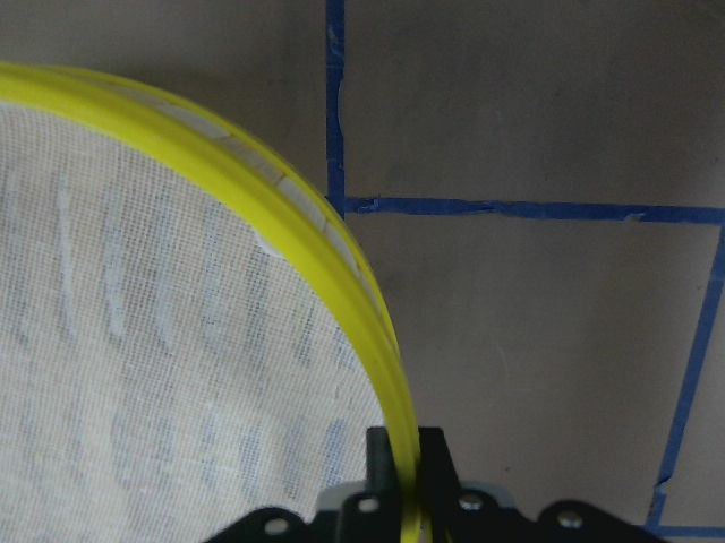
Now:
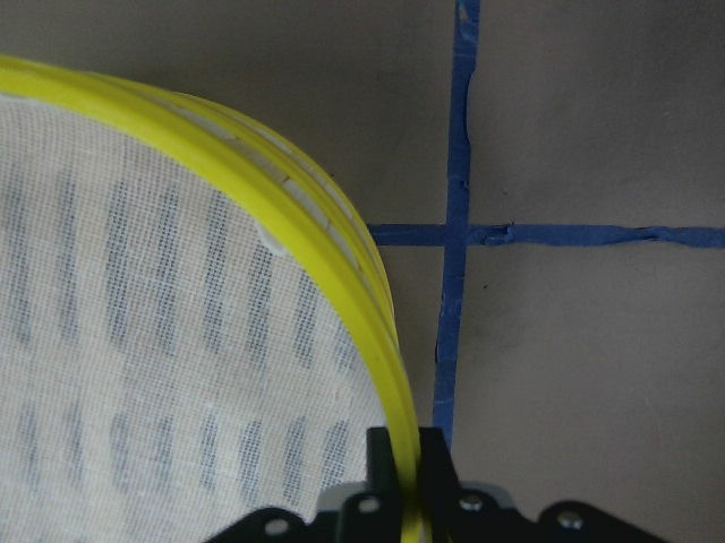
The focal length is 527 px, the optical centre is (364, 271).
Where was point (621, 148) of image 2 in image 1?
[460, 139]
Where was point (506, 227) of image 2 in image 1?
[374, 199]
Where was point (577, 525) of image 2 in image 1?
on the gripper
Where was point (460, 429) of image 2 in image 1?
hidden
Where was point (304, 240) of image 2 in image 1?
moved
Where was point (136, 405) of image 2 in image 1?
moved
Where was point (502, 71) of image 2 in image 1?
[364, 79]
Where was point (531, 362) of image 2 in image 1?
[399, 304]
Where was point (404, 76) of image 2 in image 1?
[289, 82]
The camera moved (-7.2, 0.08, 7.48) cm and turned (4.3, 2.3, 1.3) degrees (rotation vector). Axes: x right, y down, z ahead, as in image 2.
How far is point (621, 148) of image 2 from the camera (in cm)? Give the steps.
Same point in image 1: (460, 139)
Lens distortion: small
Without the rotation = (460, 139) rotated by (-4.3, -2.3, -1.3) degrees = (434, 179)
Disparity in x = 434 − 621 = -187 px
Pixels from centre = 434 − 364 = 70 px
Depth = (focal length × move right − pixels from centre × move ahead) / disparity = (527 × (-7.2) − 70 × 7.48) / (-187) = (-3794.4 − 523.6) / (-187) = -4318 / (-187) = 23.1 cm
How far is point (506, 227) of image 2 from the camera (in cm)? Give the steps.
Same point in image 1: (374, 199)
Lens distortion: small
Without the rotation = (374, 199) rotated by (-4.3, -2.3, -1.3) degrees = (352, 239)
Disparity in x = 352 − 506 = -154 px
Pixels from centre = 352 − 364 = -12 px
Depth = (focal length × move right − pixels from centre × move ahead) / disparity = (527 × (-7.2) − (-12) × 7.48) / (-154) = (-3794.4 − (-89.76)) / (-154) = -3704.64 / (-154) = 24.1 cm
